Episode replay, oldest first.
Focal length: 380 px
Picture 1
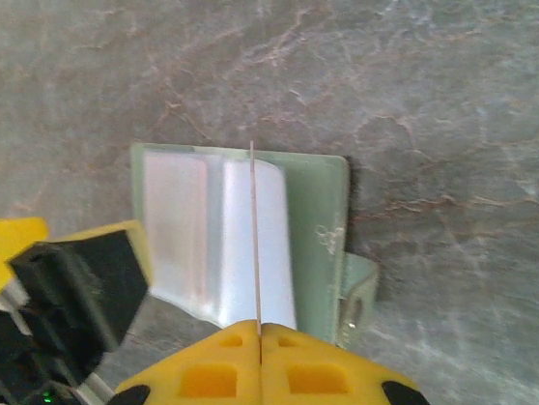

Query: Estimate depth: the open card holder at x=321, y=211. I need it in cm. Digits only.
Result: 17.2
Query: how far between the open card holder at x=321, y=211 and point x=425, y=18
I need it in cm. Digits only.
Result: 8.6
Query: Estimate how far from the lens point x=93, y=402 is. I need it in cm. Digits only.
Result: 34.6
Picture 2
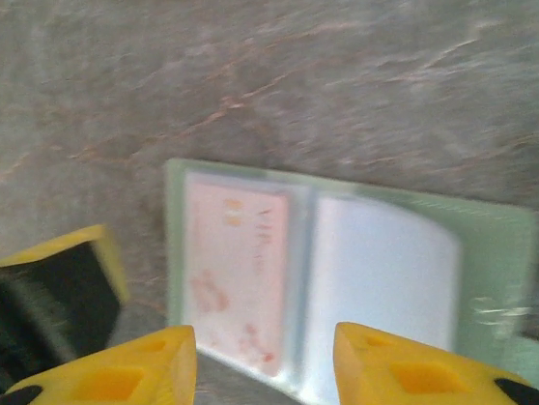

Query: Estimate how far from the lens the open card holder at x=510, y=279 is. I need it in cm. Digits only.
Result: 12.4
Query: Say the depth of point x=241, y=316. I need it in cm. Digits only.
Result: 17.9
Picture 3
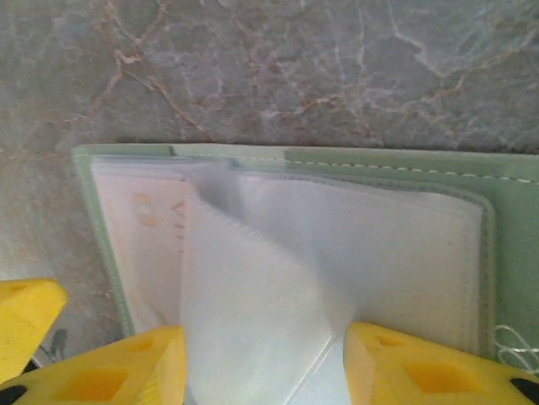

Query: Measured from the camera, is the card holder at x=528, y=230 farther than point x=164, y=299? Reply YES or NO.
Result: NO
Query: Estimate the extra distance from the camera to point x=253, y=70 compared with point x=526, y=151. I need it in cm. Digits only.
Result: 3.0
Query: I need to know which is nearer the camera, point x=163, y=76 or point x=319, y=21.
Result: point x=319, y=21
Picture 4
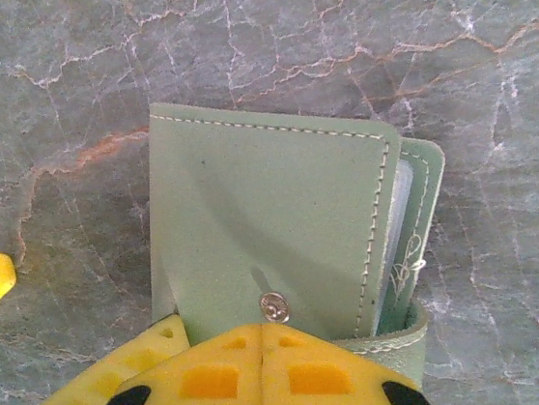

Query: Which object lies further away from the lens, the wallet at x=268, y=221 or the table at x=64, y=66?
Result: table
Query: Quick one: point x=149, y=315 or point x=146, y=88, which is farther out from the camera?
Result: point x=149, y=315
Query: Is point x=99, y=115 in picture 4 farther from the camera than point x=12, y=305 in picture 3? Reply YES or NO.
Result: NO
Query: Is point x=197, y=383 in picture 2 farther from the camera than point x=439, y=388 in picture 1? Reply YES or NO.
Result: YES
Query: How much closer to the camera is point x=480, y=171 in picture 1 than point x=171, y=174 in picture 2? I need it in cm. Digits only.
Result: 7.6
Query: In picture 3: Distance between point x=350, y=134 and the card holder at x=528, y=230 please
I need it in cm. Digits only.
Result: 3.8
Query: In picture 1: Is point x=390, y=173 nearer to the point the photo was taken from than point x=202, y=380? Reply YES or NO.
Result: NO
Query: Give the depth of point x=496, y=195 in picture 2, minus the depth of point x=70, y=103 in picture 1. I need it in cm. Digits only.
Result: -20.3
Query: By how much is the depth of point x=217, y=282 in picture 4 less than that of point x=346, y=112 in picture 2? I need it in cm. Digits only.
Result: 4.1
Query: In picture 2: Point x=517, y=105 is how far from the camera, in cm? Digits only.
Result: 11.6
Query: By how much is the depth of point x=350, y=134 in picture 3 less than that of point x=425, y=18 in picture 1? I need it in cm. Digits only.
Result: 5.5
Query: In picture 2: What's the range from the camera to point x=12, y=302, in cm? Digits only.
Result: 12.6
